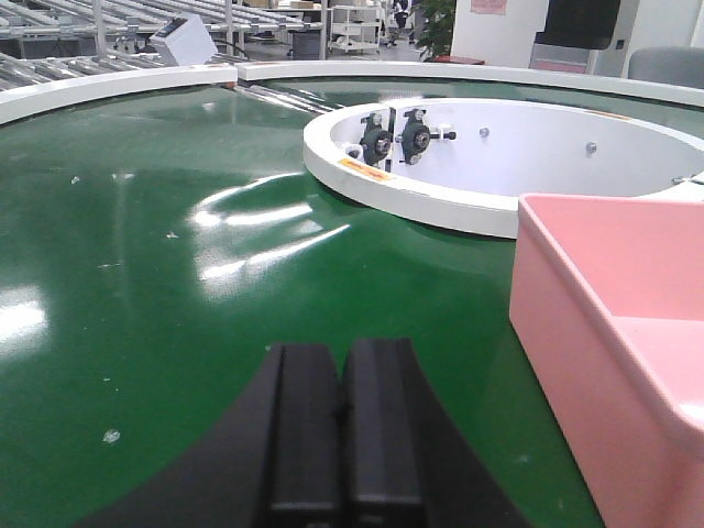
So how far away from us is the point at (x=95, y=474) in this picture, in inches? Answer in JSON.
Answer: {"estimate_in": 11}
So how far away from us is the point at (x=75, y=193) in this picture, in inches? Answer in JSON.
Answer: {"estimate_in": 25}
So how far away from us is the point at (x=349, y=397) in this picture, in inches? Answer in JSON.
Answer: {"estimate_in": 4}
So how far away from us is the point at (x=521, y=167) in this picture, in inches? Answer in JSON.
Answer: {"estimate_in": 42}
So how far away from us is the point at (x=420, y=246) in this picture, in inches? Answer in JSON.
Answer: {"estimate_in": 21}
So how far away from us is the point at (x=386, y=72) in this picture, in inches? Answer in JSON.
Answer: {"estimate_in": 59}
